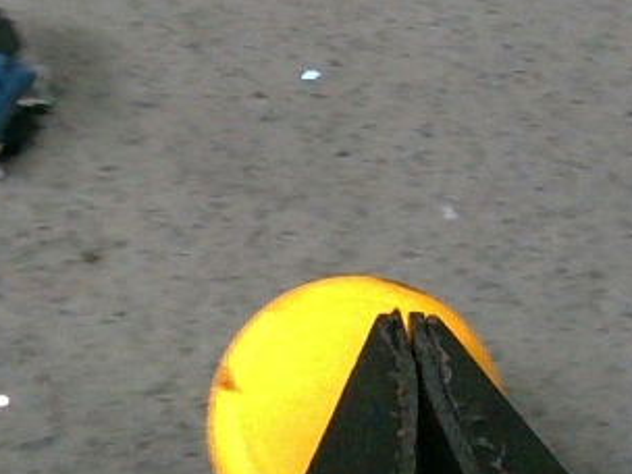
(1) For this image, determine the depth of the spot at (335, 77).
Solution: 23.6 centimetres.
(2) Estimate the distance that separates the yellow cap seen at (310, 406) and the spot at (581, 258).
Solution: 12.0 centimetres or so.
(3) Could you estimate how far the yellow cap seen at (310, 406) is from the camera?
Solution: I'd estimate 10.8 centimetres.
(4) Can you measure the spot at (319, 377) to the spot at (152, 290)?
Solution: Straight line: 10.1 centimetres.
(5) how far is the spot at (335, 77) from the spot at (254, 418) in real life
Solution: Best guess: 14.6 centimetres.
